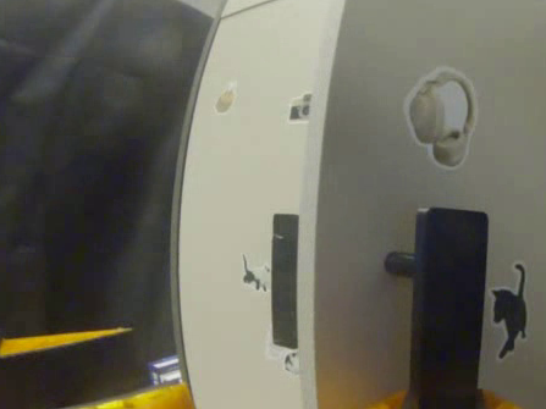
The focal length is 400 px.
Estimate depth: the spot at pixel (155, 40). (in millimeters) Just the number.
1086
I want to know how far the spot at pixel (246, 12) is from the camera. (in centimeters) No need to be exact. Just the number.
55
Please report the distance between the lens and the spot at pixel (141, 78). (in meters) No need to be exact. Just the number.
1.07
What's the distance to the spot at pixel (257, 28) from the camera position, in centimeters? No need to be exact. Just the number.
52
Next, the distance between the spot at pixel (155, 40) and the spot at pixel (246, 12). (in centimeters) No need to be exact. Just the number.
67
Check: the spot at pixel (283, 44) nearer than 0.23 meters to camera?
No.
